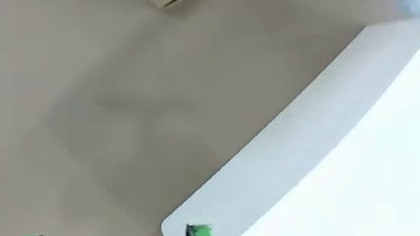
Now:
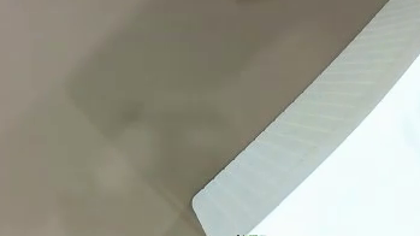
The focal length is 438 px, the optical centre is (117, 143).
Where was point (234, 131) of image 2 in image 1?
[201, 162]
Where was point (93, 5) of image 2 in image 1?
[72, 42]
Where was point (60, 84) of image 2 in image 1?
[41, 116]
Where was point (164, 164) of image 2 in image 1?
[136, 191]
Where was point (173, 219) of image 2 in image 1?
out of view
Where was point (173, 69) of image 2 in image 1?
[147, 104]
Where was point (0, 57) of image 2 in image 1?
out of view
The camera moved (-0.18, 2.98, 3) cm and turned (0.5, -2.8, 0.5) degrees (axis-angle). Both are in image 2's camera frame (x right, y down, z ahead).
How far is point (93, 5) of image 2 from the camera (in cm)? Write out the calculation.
Same point in image 1: (72, 42)
Lens distortion: too large to triangulate
Depth by eye ~ 36.0 cm
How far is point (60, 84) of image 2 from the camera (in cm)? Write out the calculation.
Same point in image 1: (41, 116)
Lens distortion: small
Without the rotation = (41, 116) rotated by (-0.5, 2.8, -0.5) degrees = (63, 121)
Disparity in y = 121 - 84 = 37 px
Pixels from centre = 121 - 143 = -22 px
Depth = (focal length * move down - pixels from centre * move ahead) / disparity = (438 * 2.98 - (-22) * 3) / 37 = (1305.24 - (-66)) / 37 = 1371.24 / 37 = 37.1 cm
